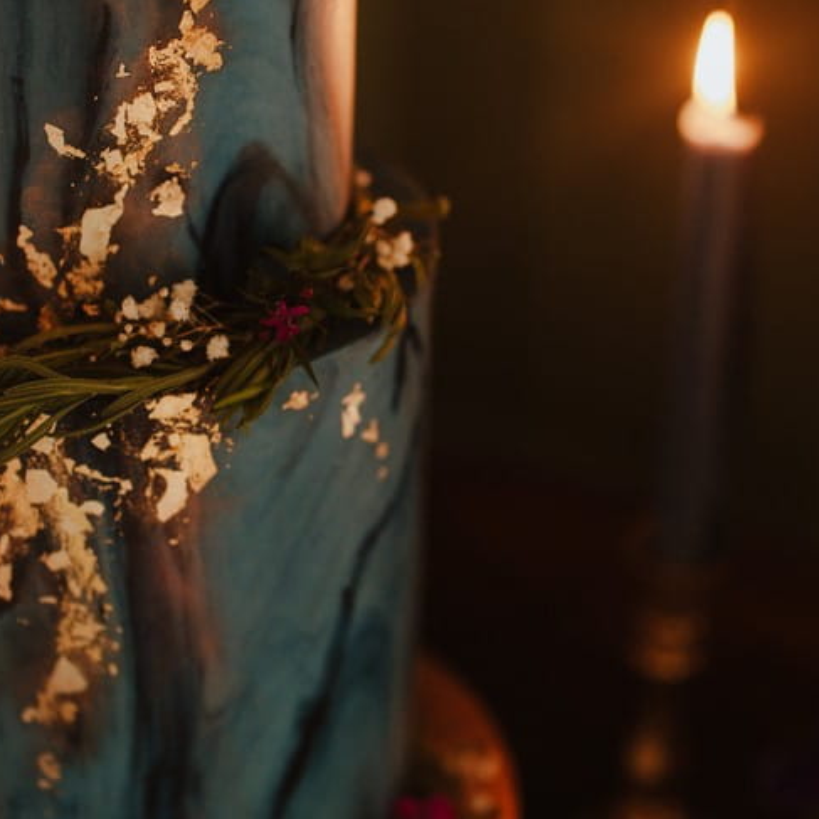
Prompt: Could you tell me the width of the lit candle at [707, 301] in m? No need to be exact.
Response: ~0.02 meters.

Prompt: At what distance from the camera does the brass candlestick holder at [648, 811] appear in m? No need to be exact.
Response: ~0.87 meters.

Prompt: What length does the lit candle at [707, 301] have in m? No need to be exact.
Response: ~0.18 meters.

